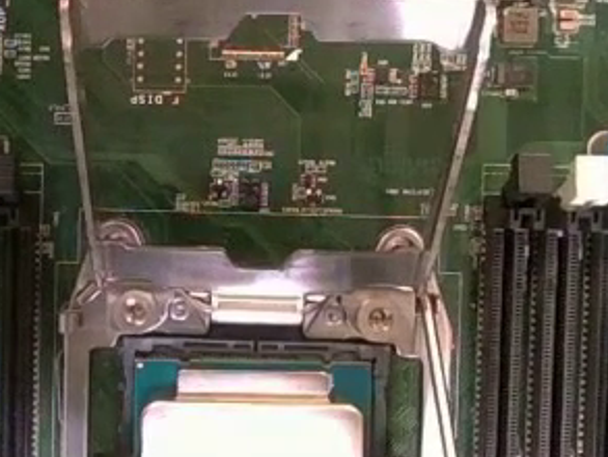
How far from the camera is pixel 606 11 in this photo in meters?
0.168

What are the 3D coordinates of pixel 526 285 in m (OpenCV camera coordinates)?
(0.042, 0.011, 0.165)

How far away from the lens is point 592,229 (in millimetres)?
158

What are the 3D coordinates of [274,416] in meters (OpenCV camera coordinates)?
(-0.006, 0.036, 0.158)

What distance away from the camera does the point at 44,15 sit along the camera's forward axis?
158mm

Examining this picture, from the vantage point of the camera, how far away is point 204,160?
161 mm

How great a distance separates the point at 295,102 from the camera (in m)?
0.163

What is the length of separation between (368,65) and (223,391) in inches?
2.73

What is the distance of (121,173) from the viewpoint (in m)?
0.160

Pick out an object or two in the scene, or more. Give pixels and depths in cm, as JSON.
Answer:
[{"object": "green circuit board", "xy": [225, 171], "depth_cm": 16.2}]

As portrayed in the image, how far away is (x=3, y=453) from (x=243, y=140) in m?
0.079

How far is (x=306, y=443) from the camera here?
15.8 cm

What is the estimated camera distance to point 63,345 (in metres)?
0.158

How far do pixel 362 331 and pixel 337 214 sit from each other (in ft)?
0.076
